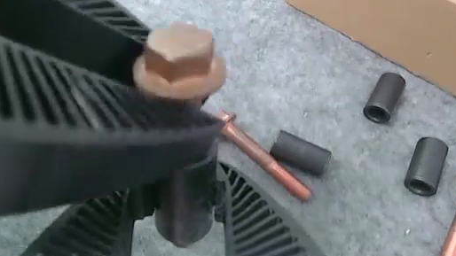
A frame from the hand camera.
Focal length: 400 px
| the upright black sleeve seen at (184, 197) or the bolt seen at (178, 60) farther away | the upright black sleeve |
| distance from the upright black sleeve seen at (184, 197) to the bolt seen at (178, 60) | 5cm |
